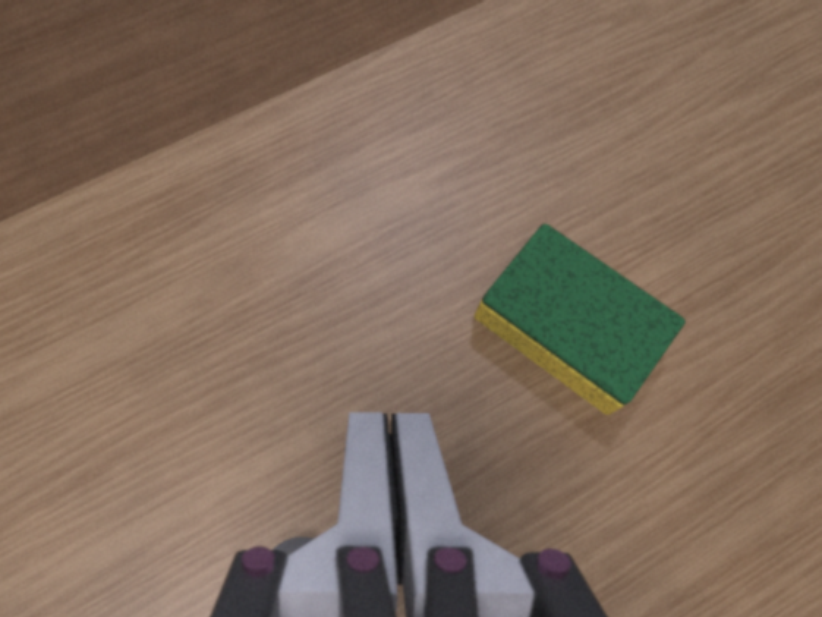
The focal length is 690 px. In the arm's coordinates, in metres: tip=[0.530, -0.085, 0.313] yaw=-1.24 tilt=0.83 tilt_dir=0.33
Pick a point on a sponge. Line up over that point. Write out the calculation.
Sponge: pixel (579, 320)
Where the gripper would land if lowered vertically: (355, 527)
Offset right in the picture: about 0.116 m
Offset up in the picture: about 0.105 m
Picture right, in the arm's axes = (cos(yaw), sin(yaw)) = (cos(-1.24), sin(-1.24)) = (0.325, -0.946)
Picture up, in the arm's axes = (-sin(yaw), cos(yaw)) = (0.946, 0.325)
Move = offset right * picture right + offset up * picture up = 0.116 * (0.325, -0.946) + 0.105 * (0.946, 0.325) = (0.137, -0.076) m
Goal = tip + move = (0.530, -0.085) + (0.137, -0.076) = (0.667, -0.161) m
Length of the move = sqrt(0.137^2 + (-0.076)^2) = 0.157 m
Lined up before the move (within 0.02 m)? 0.157 >= 0.02, so no
